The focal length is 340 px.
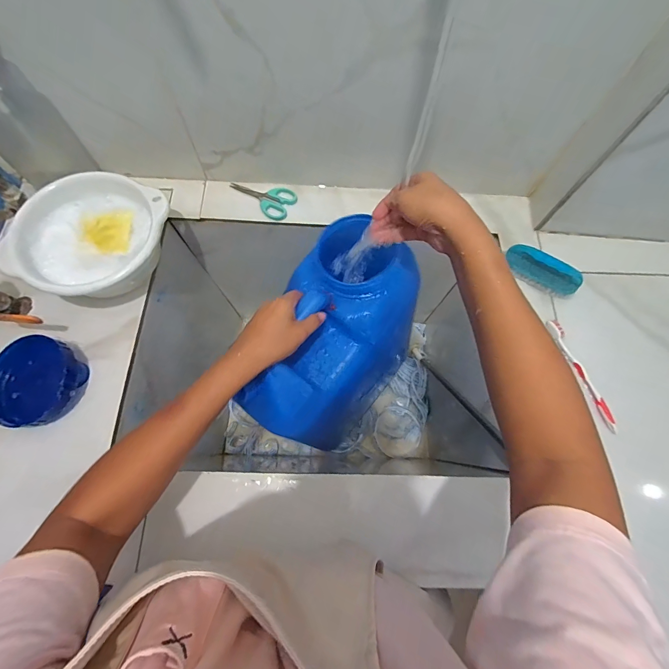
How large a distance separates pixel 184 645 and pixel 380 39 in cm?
60.6

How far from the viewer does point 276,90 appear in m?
0.479

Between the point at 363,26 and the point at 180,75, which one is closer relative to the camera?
the point at 363,26

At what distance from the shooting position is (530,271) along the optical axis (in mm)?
563

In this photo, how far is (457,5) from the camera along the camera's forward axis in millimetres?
388

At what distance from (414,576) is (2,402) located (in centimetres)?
60.1

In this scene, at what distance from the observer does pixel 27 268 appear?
0.468m

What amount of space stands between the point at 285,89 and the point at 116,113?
0.916 ft

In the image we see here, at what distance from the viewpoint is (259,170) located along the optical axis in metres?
0.599

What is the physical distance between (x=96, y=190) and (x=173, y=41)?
249mm

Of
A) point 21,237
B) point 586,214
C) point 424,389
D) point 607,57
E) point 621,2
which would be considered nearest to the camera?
point 621,2

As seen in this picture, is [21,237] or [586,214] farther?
[586,214]

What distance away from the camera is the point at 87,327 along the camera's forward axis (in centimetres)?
53.2

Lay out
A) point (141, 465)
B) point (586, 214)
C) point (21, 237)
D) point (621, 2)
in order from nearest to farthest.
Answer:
point (141, 465)
point (621, 2)
point (21, 237)
point (586, 214)

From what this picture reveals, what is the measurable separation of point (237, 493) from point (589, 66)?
2.366 feet

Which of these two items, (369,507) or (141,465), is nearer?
(141,465)

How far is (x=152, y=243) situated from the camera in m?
0.493

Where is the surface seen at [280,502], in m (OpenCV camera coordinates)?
(-0.071, 0.223, 0.454)

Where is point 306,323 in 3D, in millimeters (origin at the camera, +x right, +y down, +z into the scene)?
(-34, -14, 419)

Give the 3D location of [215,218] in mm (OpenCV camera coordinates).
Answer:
(-211, -206, 606)

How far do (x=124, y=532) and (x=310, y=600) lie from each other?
186 mm

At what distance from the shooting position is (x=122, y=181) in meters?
0.532

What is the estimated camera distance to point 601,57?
0.431m
